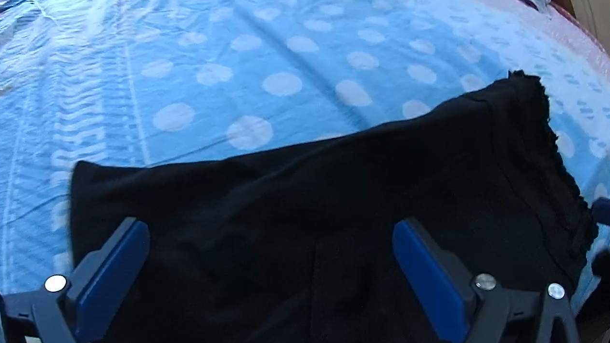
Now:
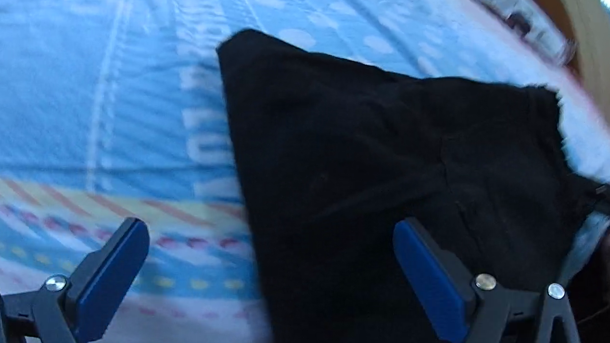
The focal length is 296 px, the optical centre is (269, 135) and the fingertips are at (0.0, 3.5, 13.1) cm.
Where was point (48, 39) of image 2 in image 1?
out of view
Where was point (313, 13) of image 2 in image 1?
[203, 67]
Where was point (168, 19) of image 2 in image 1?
[48, 139]
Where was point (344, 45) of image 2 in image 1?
[231, 106]
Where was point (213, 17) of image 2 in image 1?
[91, 118]
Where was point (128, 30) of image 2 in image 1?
[22, 160]
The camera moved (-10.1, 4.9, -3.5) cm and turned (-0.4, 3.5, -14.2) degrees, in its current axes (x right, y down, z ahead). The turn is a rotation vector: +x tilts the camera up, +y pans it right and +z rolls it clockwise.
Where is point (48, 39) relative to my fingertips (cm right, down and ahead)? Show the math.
Match in image 1: out of view, so can't triangulate
Depth by eye: about 17.5 cm
Right of the camera: about -17.4 cm
Down from the camera: about -7.6 cm
Offset = (right, down, depth) - fingertips = (-17.4, -7.6, 17.5) - (0.0, 3.5, 13.1) = (-17.4, -11.1, 4.4) cm
Between the fingers? no
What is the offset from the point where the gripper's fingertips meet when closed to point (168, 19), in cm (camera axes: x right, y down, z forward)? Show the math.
Match in image 1: (48, 139)
Lens distortion: too large to triangulate
Depth by eye: about 21.7 cm
Right of the camera: about -8.2 cm
Down from the camera: about -9.5 cm
Offset = (right, down, depth) - fingertips = (-8.2, -9.5, 21.7) - (0.0, 3.5, 13.1) = (-8.2, -13.0, 8.6) cm
Between the fingers? no
